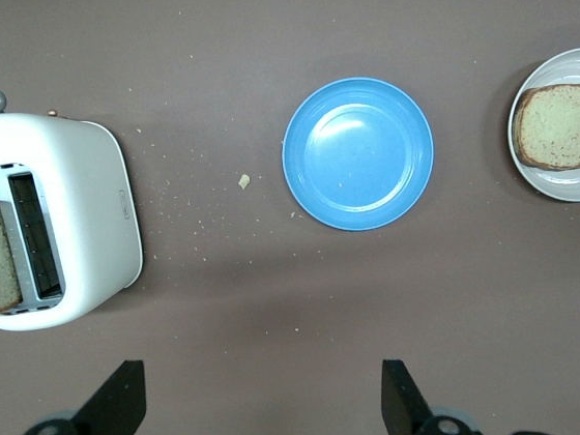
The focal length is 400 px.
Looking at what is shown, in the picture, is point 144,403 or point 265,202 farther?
point 265,202

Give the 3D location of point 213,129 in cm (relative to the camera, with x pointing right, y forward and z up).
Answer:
(-10.3, 54.3, 11.9)

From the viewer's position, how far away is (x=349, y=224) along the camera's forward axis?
0.55 metres

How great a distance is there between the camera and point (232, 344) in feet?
1.92

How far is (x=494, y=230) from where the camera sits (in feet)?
1.85

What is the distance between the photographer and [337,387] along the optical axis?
1.952 ft

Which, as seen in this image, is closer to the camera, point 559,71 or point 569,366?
point 559,71

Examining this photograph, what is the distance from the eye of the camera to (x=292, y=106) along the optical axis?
541 millimetres

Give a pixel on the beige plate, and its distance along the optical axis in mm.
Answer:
(577, 182), 546 mm

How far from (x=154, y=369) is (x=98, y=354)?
0.276 ft

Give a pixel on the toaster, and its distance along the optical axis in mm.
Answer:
(80, 213), 411 mm

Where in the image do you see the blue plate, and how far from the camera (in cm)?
[360, 154], 54.1 cm

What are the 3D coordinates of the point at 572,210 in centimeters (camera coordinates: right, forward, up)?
(39.9, 56.2, 1.0)

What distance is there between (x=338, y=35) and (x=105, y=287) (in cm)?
42.6

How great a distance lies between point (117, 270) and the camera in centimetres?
47.7

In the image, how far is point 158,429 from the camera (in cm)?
60.3

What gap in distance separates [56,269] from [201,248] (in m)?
0.20

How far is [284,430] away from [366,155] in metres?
0.42

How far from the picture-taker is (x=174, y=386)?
59.3 centimetres

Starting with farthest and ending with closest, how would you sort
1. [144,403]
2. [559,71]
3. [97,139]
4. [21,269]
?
1. [559,71]
2. [97,139]
3. [21,269]
4. [144,403]
